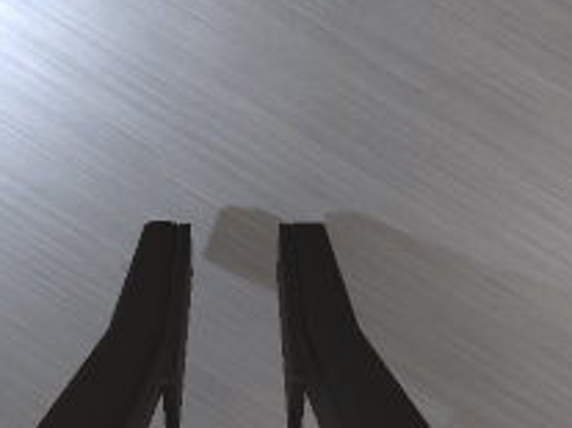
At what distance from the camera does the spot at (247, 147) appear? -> Along the camera's viewing axis, the spot at (247, 147) is 9.3 cm out.
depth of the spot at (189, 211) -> Looking through the camera, the spot at (189, 211) is about 9.8 cm away.
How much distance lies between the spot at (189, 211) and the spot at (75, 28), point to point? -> The real-world distance between the spot at (189, 211) and the spot at (75, 28) is approximately 3.3 cm.
